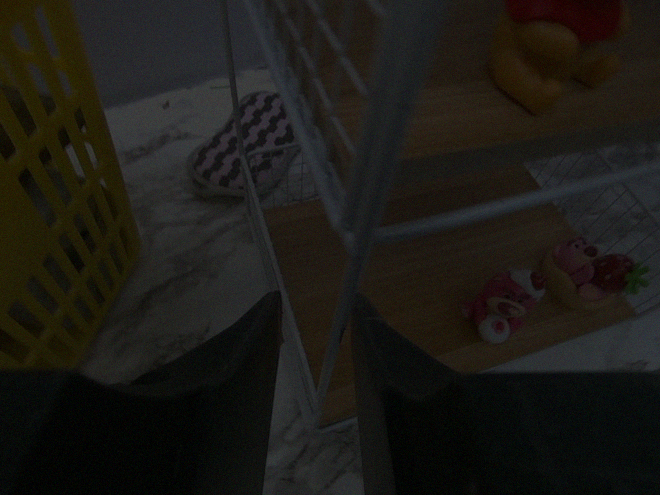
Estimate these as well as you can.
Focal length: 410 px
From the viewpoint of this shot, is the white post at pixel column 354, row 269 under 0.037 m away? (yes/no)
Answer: No.
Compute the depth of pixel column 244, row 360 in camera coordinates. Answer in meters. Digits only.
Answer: 0.087
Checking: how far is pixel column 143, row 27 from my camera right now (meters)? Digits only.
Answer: 0.408
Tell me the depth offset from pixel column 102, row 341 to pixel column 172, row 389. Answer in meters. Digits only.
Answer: -0.239
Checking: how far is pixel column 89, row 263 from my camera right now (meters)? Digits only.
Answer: 0.261
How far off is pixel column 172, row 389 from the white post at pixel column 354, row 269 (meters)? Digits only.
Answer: 0.044
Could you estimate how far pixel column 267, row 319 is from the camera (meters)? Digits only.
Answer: 0.116
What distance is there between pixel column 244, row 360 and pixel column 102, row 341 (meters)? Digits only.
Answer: 0.272
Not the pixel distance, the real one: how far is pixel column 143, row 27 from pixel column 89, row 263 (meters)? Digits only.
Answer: 0.280
